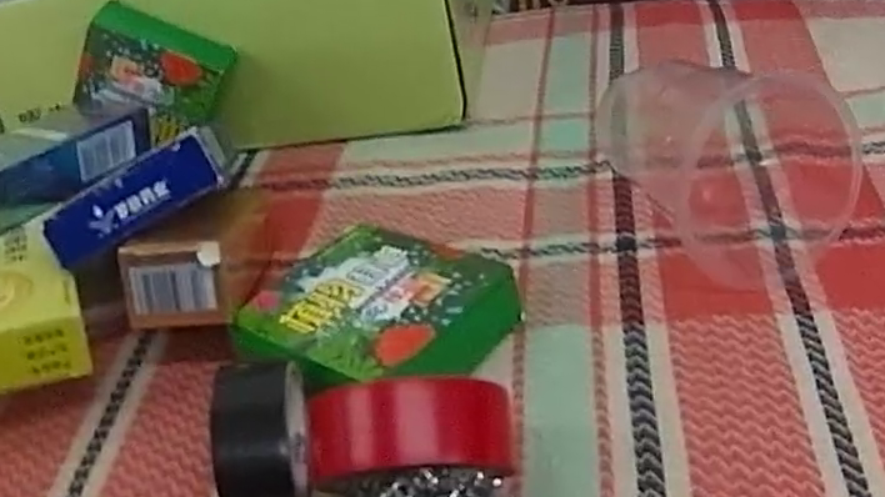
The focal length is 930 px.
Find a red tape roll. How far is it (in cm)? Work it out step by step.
Position in the image: (414, 425)
Endpoints: (305, 437), (514, 425)
Size in pixels = √((514 − 305)² + (437 − 425)²) = 209 px
Physical size ≈ 4.7 cm
Depth = focal length × physical size / size in pixels = 930 × 4.7 / 209 = 20.9 cm
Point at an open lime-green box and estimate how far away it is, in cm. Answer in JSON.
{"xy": [238, 33], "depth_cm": 34.8}
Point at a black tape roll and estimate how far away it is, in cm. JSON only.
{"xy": [258, 445], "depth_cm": 21.3}
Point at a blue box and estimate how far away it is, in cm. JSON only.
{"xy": [143, 201], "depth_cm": 25.7}
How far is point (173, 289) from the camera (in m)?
0.252
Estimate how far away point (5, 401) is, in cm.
27.6
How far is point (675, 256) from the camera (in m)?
0.288
